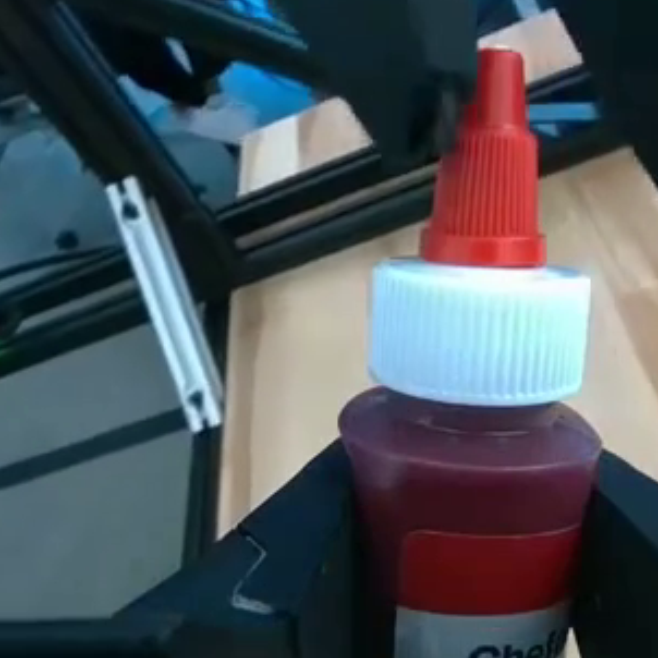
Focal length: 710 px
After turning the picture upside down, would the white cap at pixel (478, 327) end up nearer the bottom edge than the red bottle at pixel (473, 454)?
yes
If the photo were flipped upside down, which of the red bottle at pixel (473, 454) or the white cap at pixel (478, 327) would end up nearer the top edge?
the red bottle
